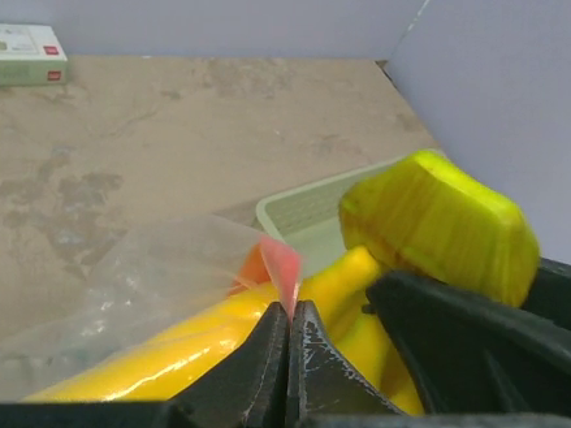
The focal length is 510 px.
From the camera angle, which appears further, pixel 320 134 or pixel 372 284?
pixel 320 134

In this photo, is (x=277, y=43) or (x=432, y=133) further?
(x=432, y=133)

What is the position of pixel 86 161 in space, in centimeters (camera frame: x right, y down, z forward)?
(-19.5, -5.1, 51.2)

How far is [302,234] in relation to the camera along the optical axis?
0.561m

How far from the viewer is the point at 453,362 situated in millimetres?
125

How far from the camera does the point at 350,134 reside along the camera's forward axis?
71.7 cm

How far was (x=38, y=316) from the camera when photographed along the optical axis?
1.330 ft

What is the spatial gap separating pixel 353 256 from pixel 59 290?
34.6 cm

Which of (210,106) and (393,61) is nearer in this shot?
(210,106)

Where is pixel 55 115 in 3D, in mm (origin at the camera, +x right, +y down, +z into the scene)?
(-234, -100, 532)

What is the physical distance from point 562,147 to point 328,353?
0.706m

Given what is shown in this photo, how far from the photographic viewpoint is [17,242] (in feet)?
1.428

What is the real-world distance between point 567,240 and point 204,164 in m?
0.519

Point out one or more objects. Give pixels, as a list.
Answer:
- clear bag (145, 282)

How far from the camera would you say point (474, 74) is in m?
0.777

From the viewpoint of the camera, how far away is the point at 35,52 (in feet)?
1.722

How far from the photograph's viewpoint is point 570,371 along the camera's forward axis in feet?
0.325

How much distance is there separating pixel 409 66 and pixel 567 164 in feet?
1.066
